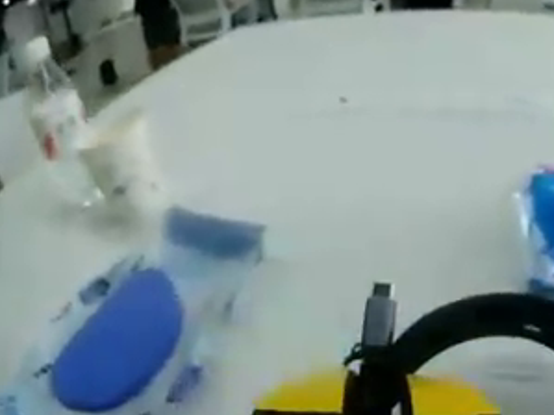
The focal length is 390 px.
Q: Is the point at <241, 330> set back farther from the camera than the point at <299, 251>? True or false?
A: False
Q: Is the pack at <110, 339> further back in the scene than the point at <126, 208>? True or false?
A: False
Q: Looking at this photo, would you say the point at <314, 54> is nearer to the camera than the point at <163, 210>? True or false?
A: False
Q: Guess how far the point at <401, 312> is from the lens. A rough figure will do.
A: 193 millimeters
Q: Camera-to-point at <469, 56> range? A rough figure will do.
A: 483 millimeters
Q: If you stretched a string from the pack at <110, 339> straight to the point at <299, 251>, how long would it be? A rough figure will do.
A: 135 millimeters
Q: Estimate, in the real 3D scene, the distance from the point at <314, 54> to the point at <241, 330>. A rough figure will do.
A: 537 millimeters
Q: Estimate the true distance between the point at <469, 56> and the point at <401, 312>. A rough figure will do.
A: 448 millimeters
